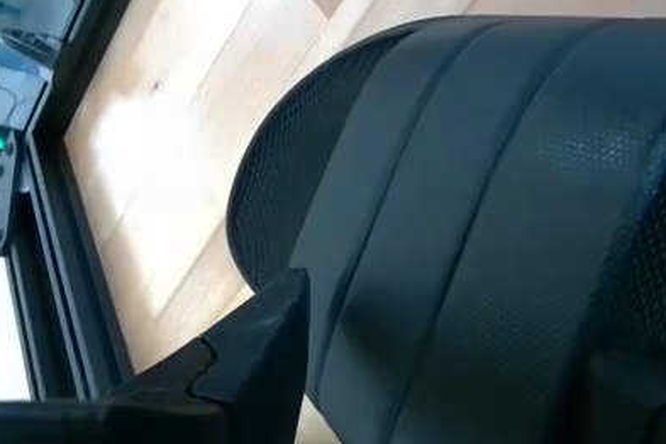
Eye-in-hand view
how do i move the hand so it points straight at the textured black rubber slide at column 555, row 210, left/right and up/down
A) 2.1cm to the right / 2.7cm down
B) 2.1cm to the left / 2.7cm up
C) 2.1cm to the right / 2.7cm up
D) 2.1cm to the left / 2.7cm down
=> C
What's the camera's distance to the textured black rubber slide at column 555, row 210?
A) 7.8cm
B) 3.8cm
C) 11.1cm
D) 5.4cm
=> A
